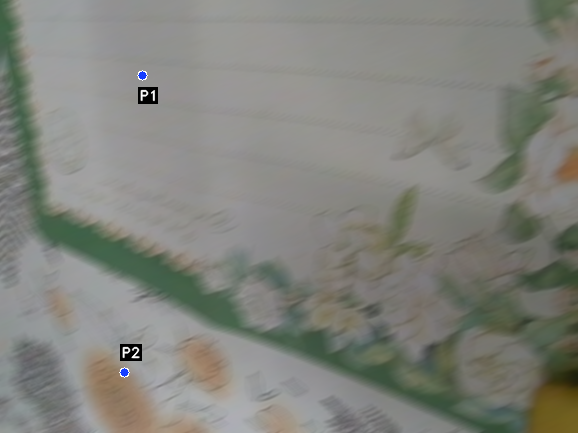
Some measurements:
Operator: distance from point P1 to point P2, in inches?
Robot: 4.0 inches
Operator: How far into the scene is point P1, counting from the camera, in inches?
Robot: 5.1 inches
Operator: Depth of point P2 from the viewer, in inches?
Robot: 7.1 inches
